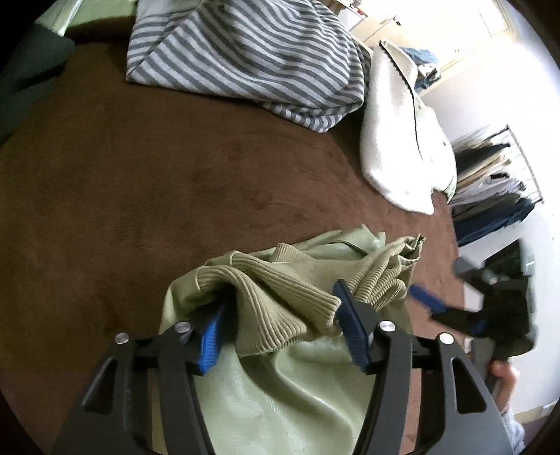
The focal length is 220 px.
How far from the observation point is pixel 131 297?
138mm

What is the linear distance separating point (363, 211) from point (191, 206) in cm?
26.7

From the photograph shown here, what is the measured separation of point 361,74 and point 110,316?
17.64 inches

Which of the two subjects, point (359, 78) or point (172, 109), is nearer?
point (172, 109)

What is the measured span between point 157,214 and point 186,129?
10.9 cm

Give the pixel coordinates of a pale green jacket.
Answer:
(280, 396)

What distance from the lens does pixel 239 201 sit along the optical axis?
0.723 feet

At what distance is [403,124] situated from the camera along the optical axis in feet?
1.111

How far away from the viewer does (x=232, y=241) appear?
8.00 inches

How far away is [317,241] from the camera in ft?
0.821

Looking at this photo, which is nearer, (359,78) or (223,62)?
(223,62)

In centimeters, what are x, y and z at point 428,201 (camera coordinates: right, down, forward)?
(43.4, -8.8, 51.9)

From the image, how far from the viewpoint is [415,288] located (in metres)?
0.221

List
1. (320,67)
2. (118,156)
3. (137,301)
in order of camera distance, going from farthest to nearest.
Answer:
1. (320,67)
2. (118,156)
3. (137,301)

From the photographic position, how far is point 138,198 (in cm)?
16.3

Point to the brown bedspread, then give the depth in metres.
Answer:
(140, 196), 0.165 metres

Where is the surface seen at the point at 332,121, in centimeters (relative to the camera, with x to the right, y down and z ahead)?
(8.9, -19.0, 33.2)

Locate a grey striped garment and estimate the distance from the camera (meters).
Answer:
(252, 60), 0.225 meters

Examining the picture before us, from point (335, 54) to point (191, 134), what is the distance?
253mm

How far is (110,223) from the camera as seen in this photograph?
0.143 meters

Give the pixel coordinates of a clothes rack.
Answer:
(497, 182)
